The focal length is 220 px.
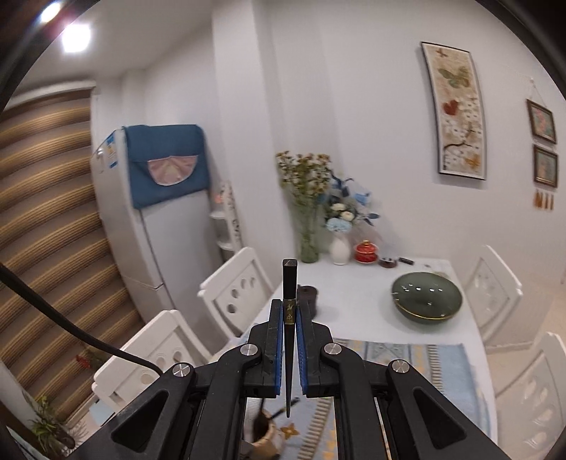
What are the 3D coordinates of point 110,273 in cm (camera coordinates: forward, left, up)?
(121.4, 126.1, -16.3)

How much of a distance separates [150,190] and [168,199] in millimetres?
144

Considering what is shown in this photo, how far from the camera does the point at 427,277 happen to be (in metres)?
0.708

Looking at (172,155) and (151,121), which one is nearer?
(172,155)

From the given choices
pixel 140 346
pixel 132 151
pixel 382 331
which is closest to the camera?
pixel 140 346

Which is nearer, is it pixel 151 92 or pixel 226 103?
pixel 226 103

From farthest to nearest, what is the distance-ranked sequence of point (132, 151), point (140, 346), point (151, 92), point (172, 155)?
point (151, 92), point (172, 155), point (132, 151), point (140, 346)

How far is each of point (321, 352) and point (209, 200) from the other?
4.445 feet

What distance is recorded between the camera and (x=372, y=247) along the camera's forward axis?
98.7 cm

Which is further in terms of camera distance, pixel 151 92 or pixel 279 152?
pixel 151 92

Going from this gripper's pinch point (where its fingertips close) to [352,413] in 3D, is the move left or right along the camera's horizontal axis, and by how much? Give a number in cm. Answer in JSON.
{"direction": "right", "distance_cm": 1.9}

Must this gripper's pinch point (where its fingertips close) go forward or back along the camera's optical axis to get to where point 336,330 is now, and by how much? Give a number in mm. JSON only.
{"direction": "forward", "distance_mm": 522}

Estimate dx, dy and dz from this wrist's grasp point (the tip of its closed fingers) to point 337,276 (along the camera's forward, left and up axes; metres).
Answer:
(0.818, -0.237, -0.079)

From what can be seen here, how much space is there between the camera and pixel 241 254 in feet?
2.914

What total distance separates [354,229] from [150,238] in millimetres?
1024

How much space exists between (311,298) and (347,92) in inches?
35.22

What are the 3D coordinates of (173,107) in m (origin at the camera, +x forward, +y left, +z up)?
(1.120, 0.765, 0.988)

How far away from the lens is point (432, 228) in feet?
2.907

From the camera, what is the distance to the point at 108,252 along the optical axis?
1.194 metres

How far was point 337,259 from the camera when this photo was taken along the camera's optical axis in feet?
3.388

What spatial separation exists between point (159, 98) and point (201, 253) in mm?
1225

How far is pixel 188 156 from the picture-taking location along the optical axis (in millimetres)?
1060

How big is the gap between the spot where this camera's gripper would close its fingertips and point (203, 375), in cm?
6.8

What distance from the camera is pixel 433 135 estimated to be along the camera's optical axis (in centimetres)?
70.3

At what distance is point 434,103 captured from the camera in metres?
0.616

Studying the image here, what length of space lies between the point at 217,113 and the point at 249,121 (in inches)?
16.36

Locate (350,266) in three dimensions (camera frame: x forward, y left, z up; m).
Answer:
(1.012, -0.319, -0.073)
